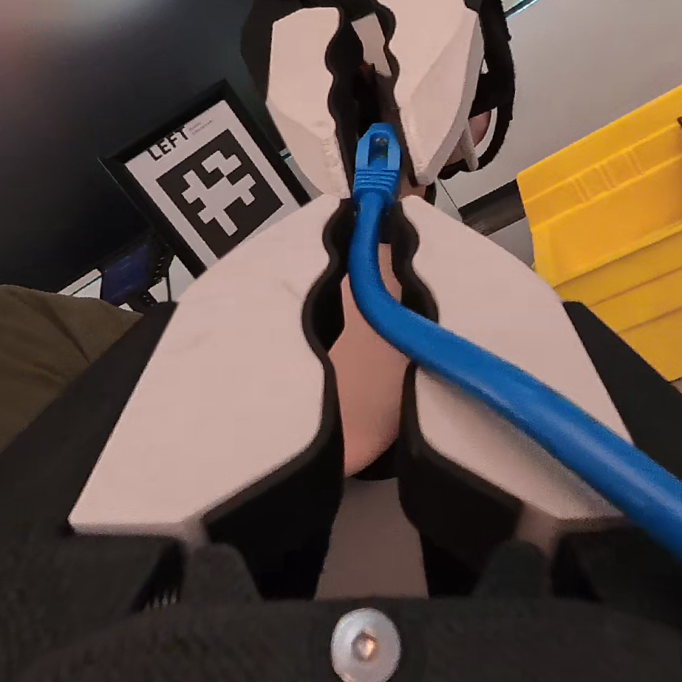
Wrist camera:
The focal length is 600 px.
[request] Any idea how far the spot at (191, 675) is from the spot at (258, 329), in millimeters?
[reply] roughly 46 millimeters
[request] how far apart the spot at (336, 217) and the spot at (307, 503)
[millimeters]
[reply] roughly 58 millimeters
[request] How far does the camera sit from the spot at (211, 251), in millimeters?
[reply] roughly 902 millimeters
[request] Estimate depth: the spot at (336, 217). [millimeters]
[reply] roughly 115 millimeters
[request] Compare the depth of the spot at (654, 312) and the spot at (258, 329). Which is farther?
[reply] the spot at (654, 312)
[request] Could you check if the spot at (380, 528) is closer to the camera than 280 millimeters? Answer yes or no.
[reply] no
